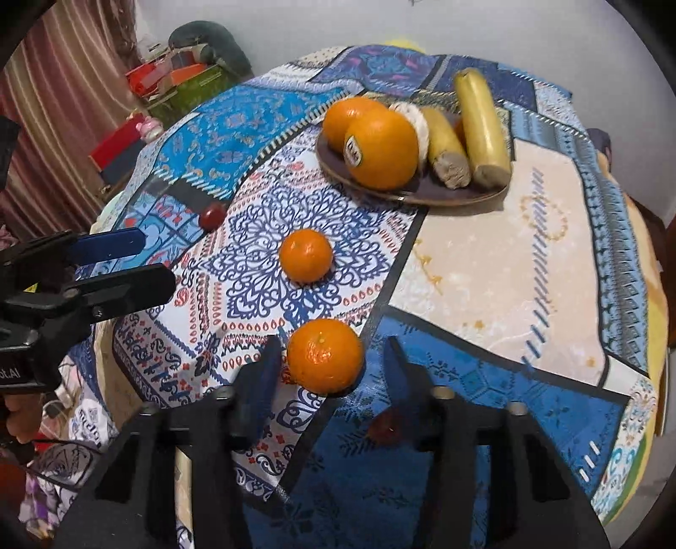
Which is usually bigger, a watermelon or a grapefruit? A watermelon is usually bigger than a grapefruit.
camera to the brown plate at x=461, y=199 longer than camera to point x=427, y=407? Yes
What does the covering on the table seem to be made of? It seems to be made of printed fabric.
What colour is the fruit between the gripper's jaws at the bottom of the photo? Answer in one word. Orange
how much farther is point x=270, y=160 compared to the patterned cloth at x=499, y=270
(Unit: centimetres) By about 9.4 cm.
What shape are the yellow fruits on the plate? They are long and roughly cylindrical.
